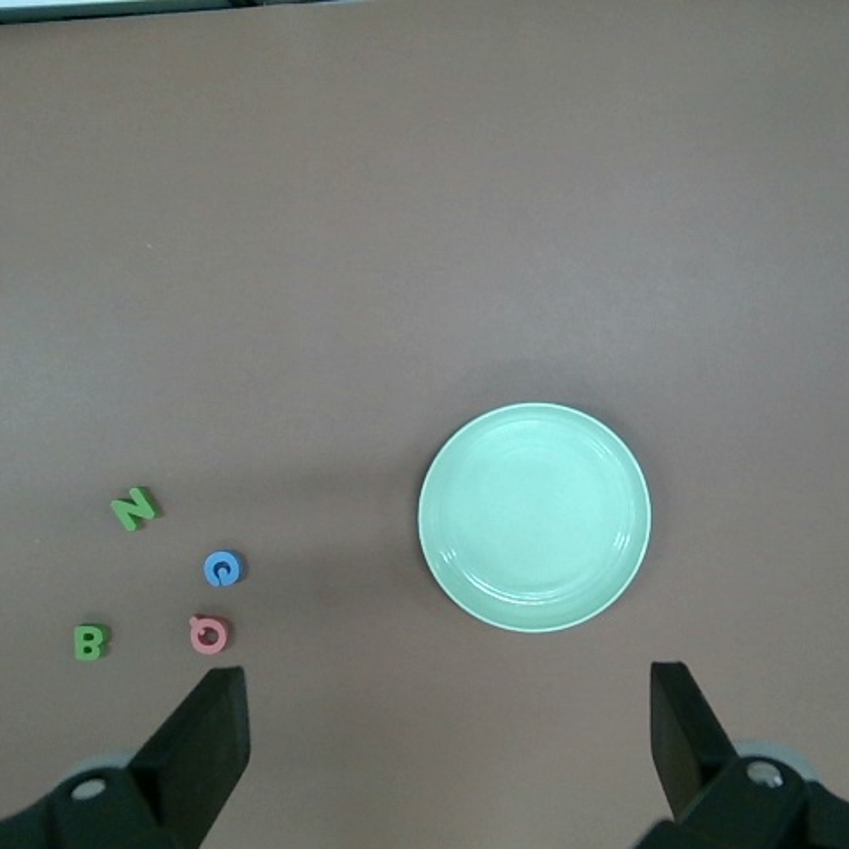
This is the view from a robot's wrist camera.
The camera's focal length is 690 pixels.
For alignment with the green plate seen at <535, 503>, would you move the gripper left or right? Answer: right
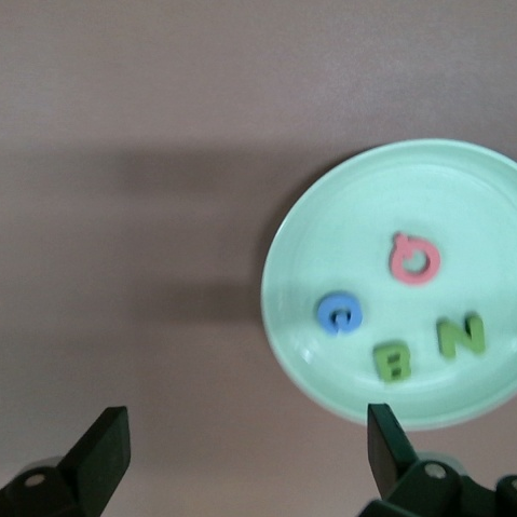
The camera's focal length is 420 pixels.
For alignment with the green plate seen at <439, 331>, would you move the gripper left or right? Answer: right
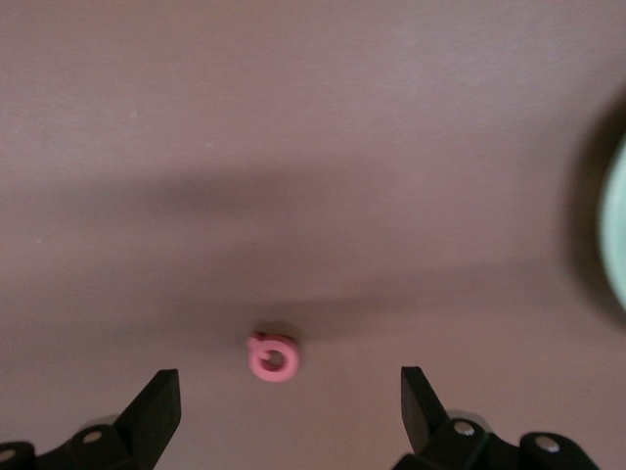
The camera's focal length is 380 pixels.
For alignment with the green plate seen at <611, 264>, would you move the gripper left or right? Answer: right
